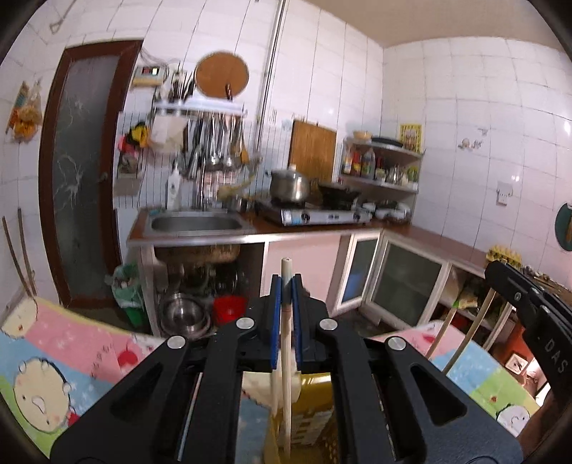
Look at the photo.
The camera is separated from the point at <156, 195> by 120 centimeters.
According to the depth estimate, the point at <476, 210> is 127 centimeters from the camera.
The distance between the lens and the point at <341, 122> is 177 centimeters.
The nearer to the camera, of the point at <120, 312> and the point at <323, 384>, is the point at <323, 384>.
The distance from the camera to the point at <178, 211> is 119 centimeters.
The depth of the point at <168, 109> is 101 centimeters.
